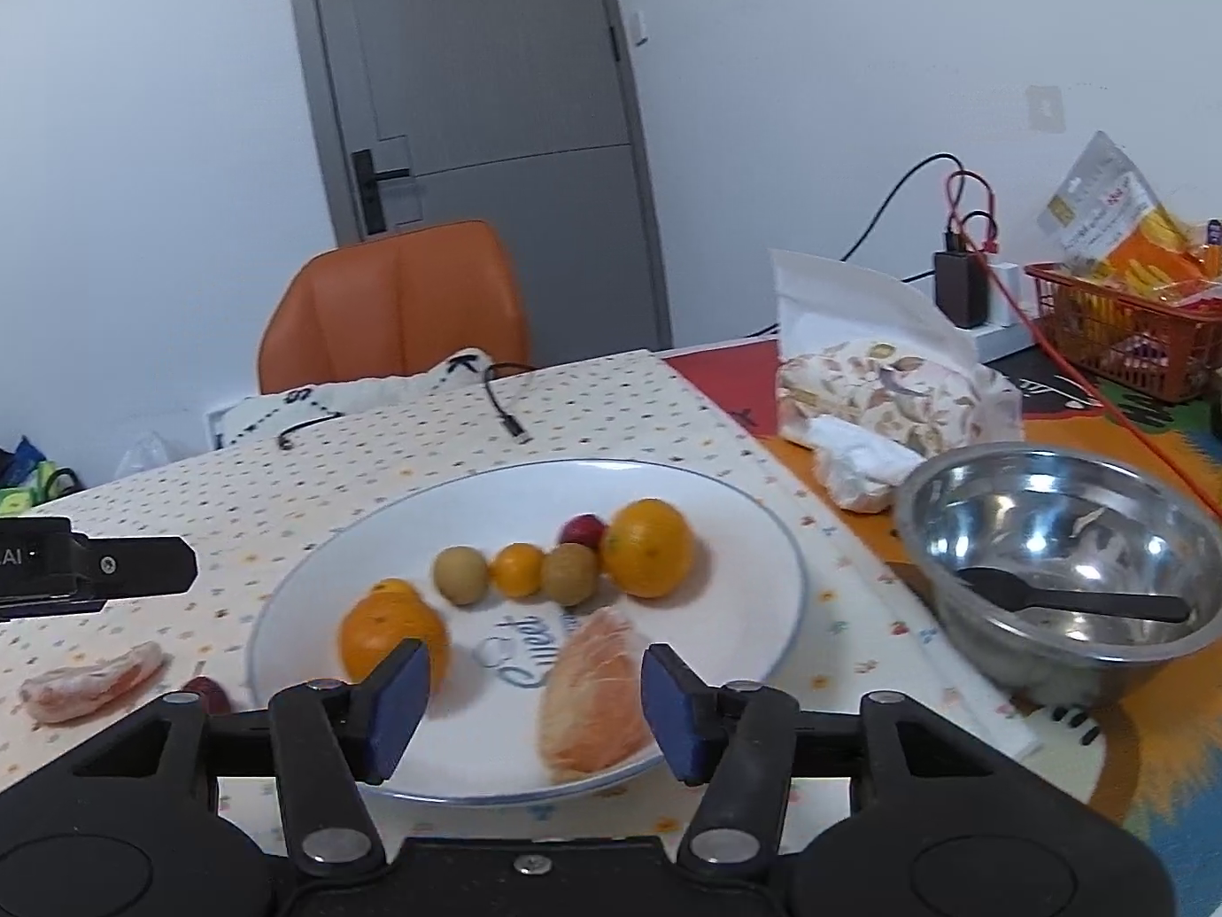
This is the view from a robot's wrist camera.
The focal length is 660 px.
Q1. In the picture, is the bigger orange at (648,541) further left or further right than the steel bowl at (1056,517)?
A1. left

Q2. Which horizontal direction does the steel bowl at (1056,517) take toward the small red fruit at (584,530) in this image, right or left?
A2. left

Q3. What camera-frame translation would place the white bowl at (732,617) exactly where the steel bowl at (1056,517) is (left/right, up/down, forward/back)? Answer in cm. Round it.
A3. right: 15 centimeters; up: 4 centimeters; back: 2 centimeters

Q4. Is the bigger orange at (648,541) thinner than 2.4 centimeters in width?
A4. nope

